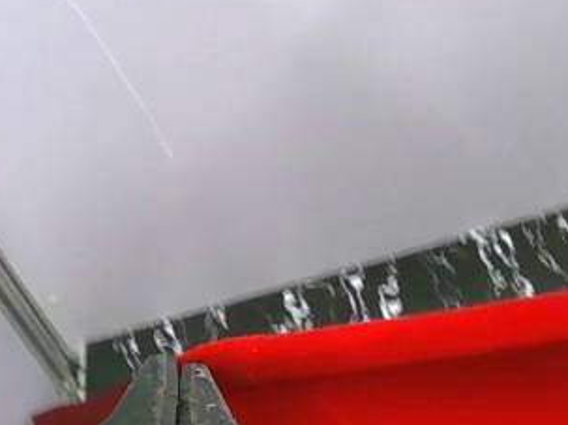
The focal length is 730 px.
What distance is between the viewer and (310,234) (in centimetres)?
86.1

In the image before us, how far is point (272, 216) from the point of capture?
0.832 metres

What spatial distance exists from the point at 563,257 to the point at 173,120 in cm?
45.4

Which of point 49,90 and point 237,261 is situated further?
point 237,261

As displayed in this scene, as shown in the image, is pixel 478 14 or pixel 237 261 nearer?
pixel 478 14

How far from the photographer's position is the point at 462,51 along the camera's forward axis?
29.50 inches

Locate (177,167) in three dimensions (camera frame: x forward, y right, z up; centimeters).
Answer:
(76.7, -11.3, 4.7)

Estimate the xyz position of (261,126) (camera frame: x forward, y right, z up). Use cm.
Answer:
(75.6, -2.5, 8.6)

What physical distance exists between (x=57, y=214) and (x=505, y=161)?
0.493 meters

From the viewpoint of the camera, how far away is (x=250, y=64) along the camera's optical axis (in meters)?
0.711

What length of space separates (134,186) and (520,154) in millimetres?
421

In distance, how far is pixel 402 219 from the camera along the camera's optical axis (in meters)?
0.871

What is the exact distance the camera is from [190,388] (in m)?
0.122

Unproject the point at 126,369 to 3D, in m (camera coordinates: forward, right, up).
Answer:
(0.858, -0.190, -0.190)

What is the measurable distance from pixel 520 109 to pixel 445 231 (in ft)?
0.541

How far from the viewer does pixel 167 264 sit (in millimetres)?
851

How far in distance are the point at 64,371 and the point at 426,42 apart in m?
0.565

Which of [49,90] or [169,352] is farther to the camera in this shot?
[169,352]

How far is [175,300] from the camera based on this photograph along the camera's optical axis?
889 mm

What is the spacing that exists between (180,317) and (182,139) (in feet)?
0.851

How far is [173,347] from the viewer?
0.870m

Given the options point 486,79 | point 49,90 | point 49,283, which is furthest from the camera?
point 49,283

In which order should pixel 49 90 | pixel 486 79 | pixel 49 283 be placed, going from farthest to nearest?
pixel 49 283
pixel 486 79
pixel 49 90
